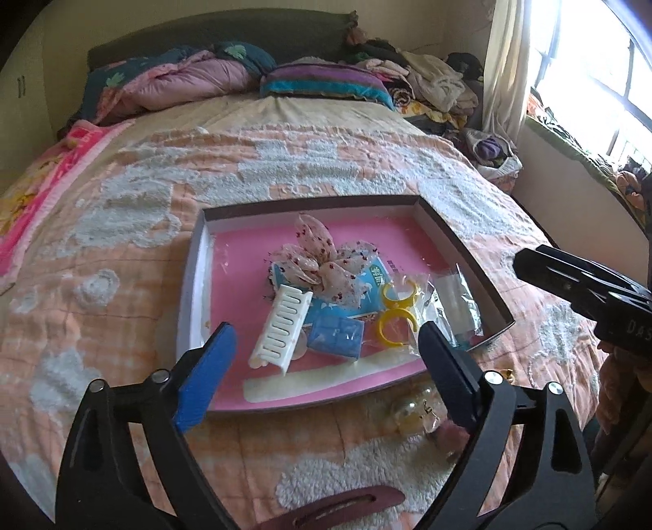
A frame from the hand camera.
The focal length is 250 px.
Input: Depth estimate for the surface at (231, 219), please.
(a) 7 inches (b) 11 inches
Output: (b)
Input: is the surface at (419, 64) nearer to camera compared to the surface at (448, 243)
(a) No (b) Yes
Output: (a)
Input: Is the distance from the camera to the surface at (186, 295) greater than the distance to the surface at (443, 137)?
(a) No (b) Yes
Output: (a)
